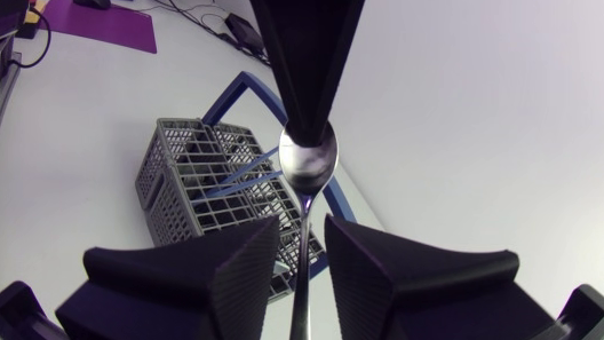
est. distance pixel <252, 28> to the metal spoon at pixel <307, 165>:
46.6 inches
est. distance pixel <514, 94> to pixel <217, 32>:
41.5 inches
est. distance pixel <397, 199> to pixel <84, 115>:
31.3 inches
